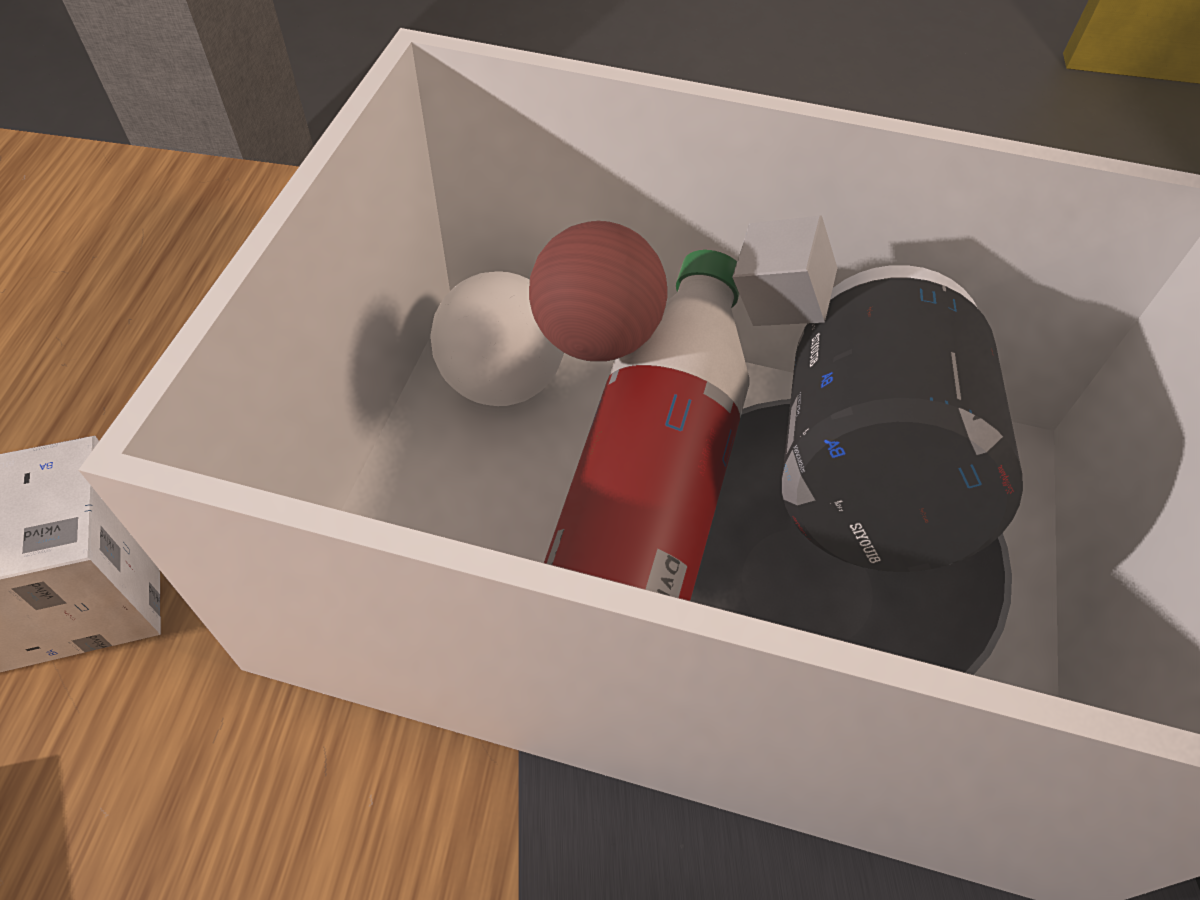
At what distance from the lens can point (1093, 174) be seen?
382 millimetres

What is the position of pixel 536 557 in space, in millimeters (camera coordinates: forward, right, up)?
(456, -32, -54)

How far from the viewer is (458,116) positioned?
0.447 m

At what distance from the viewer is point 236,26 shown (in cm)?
131.6

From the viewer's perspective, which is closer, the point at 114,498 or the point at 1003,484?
the point at 114,498

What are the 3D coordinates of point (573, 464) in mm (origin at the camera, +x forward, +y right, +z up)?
(489, -14, -8)

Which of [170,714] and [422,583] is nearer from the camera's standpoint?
[422,583]

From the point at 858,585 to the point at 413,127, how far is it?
315 millimetres

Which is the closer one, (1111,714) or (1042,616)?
(1111,714)

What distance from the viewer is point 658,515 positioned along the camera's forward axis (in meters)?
0.348

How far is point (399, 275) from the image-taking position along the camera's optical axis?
47.1 centimetres

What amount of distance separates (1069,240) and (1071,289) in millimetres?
30

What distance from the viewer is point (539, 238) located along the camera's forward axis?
19.61 inches

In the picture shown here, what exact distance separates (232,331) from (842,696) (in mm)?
245

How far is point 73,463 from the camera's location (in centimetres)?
39.4

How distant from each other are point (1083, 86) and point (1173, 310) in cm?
196.4

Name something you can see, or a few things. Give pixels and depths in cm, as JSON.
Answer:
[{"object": "ball", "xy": [598, 291], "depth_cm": 34.4}, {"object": "jar", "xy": [900, 426], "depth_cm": 31.9}]

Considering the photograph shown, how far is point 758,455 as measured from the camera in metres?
0.466
